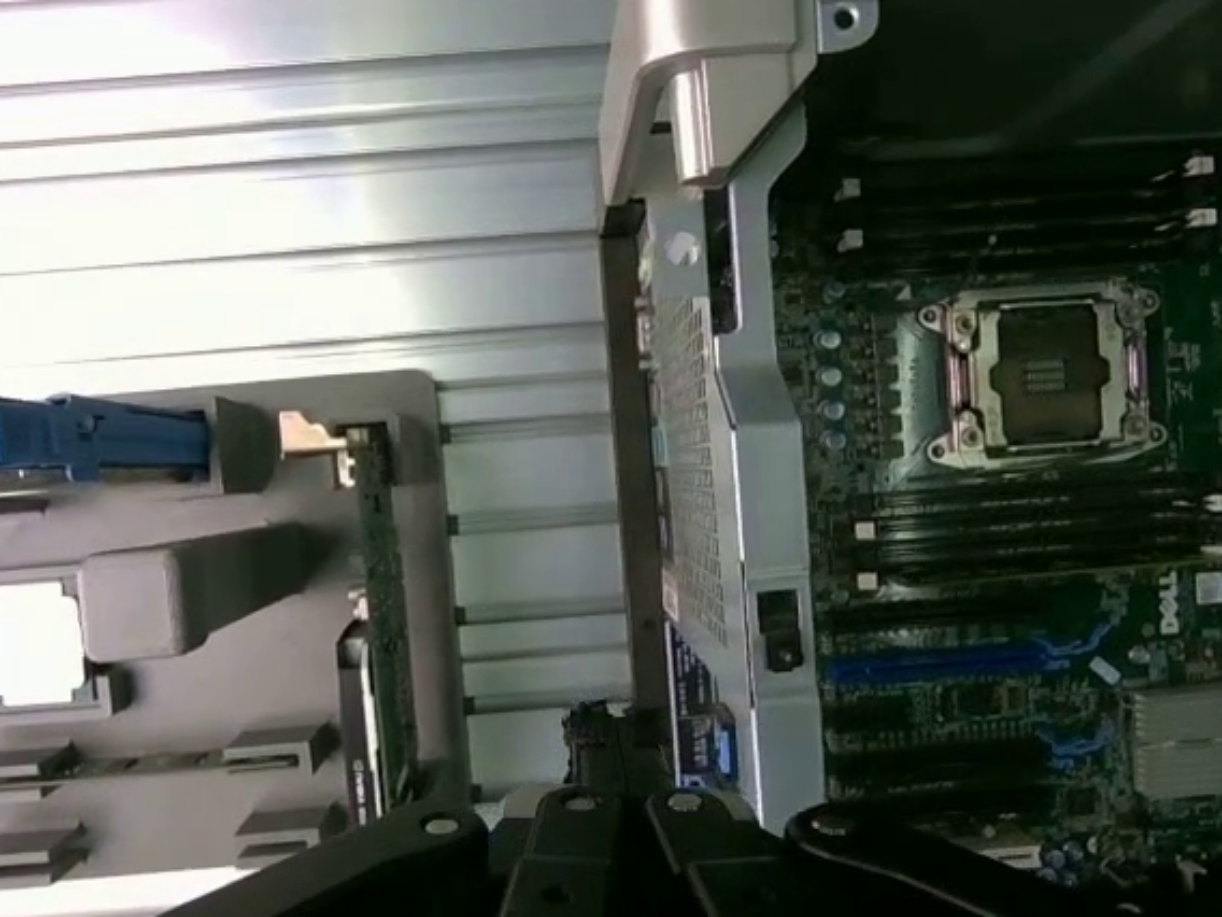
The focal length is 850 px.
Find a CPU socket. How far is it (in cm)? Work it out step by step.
Pixel: (1046, 364)
Edges: (947, 382), (1144, 369)
Apparent size = sqrt((1144 - 947)**2 + (382 - 369)**2) = 197 px
Physical size ~ 8.4 cm
Distance = focal length * physical size / apparent size = 850 * 8.4 / 197 = 36.2 cm
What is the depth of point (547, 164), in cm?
36.2
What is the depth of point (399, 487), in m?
0.362
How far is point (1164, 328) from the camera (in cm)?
35.1
